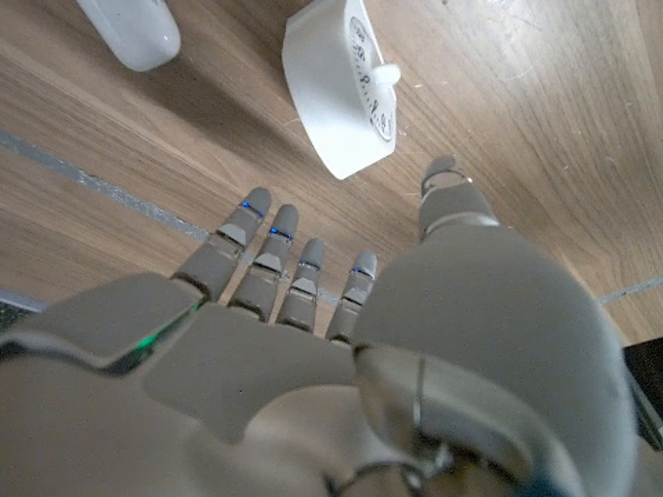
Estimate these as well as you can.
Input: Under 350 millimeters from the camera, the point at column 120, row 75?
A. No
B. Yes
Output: B.
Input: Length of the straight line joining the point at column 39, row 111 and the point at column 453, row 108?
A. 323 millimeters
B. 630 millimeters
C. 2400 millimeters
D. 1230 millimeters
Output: A.
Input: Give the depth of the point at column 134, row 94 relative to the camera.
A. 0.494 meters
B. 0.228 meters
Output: B.
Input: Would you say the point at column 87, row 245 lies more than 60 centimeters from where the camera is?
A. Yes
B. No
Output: B.
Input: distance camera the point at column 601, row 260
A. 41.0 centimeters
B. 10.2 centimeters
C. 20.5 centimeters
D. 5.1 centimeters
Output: A.
